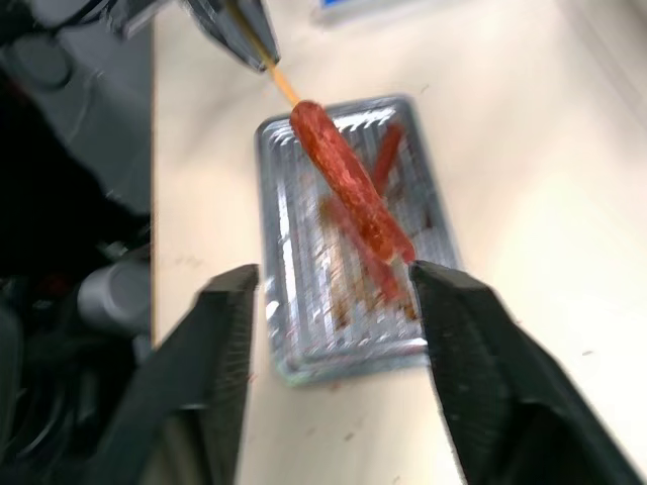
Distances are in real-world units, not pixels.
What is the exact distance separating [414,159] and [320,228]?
91 millimetres

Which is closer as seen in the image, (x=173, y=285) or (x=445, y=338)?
(x=445, y=338)

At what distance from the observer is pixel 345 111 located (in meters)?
0.340

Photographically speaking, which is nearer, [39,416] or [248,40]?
[248,40]

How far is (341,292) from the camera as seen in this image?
286 millimetres

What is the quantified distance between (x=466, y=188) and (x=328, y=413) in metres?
0.193

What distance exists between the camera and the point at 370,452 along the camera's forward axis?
0.833ft

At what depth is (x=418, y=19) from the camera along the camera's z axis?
386mm

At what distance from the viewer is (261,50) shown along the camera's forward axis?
21.2cm

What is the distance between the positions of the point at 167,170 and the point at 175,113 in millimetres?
70

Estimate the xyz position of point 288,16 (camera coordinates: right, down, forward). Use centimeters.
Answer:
(-3.3, -24.2, 42.7)

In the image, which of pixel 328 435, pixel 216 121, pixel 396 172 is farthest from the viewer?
pixel 216 121

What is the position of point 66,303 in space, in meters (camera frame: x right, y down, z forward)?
(-0.302, 0.074, 0.473)

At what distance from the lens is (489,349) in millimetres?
64

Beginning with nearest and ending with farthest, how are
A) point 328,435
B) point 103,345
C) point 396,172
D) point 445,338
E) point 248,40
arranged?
point 445,338 < point 248,40 < point 328,435 < point 396,172 < point 103,345

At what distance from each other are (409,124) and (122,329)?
379 millimetres

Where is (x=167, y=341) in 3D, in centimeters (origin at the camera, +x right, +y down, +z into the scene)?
(-2.6, 1.7, 6.8)

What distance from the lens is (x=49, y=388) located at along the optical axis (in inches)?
15.97

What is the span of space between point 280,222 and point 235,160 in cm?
8.8

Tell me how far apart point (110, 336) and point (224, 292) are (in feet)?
1.477

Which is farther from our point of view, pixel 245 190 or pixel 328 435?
pixel 245 190

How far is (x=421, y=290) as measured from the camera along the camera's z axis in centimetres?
9.7

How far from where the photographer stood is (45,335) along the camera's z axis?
0.443m
